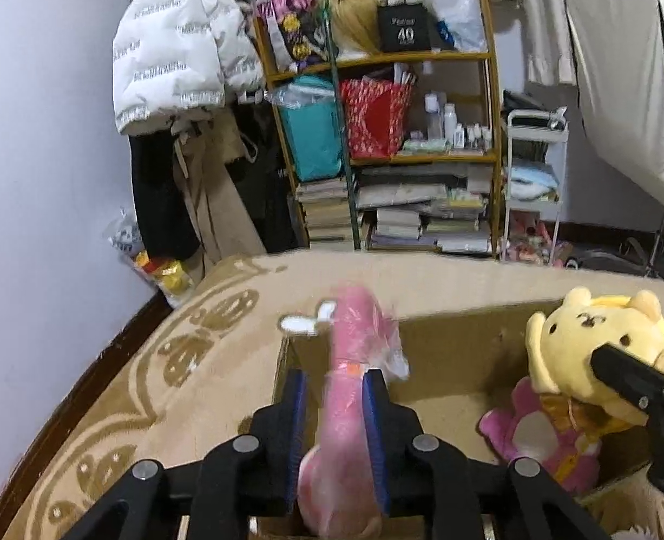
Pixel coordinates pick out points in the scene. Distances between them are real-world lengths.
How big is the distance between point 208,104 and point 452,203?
2.563 ft

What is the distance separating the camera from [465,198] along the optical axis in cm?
101.9

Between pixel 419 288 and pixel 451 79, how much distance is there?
0.957 meters

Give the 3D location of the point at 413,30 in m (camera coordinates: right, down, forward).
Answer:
(0.229, -0.689, 0.751)

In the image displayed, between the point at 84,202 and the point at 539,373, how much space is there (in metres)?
1.234

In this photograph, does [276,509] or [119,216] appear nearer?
[276,509]

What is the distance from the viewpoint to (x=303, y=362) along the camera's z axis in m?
0.248

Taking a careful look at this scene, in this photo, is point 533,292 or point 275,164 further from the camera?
point 275,164

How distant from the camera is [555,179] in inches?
34.15

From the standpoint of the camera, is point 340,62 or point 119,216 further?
point 119,216

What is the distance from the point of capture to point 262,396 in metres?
0.316

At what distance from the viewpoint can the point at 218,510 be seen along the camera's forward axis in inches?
2.00

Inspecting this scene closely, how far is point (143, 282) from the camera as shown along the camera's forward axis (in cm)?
114.0

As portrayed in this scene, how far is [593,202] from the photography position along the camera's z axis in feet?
3.415

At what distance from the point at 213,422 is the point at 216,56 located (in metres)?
0.824

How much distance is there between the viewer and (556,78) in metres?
0.738

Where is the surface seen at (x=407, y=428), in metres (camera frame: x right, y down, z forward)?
(0.021, 0.044, 0.083)
